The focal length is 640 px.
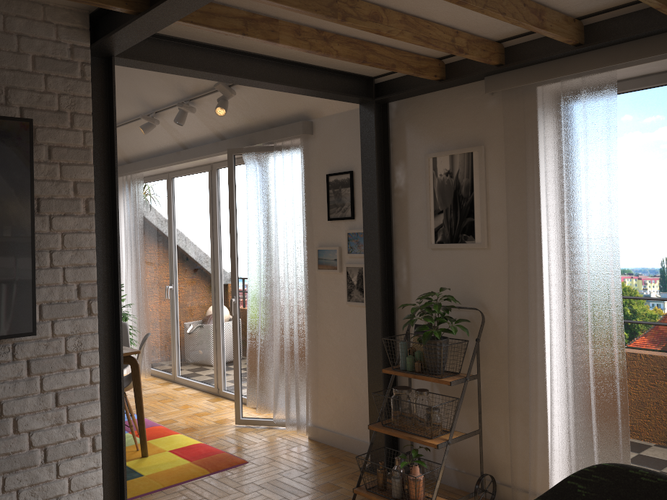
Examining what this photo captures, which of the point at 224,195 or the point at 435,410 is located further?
the point at 224,195

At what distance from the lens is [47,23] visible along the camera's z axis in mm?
2554

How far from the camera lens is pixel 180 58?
10.3 ft

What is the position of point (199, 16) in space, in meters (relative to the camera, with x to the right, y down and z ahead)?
(-0.54, -0.95, 2.56)

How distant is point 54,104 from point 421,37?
5.30ft

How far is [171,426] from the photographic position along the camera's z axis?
17.1 ft

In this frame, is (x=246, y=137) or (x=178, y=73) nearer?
(x=178, y=73)

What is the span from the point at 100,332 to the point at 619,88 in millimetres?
2793

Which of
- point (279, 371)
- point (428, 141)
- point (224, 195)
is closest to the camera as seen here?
point (428, 141)

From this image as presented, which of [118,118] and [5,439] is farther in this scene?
[118,118]

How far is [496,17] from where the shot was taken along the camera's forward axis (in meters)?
2.60

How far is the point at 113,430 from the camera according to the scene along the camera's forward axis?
2.91 m

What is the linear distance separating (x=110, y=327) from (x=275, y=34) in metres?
1.51

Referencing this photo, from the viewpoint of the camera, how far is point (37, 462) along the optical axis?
253 centimetres

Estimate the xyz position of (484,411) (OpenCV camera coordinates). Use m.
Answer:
(0.86, 0.92, 3.67)

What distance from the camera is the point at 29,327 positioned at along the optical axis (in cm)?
245

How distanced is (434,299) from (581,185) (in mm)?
1137

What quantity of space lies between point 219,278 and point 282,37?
3601 mm

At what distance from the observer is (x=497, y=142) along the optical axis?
3539mm

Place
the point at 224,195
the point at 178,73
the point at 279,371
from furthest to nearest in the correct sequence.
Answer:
the point at 224,195 > the point at 279,371 > the point at 178,73

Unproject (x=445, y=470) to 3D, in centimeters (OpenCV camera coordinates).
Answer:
(67, 132, 388)

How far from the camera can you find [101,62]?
2867mm

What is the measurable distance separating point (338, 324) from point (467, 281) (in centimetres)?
117
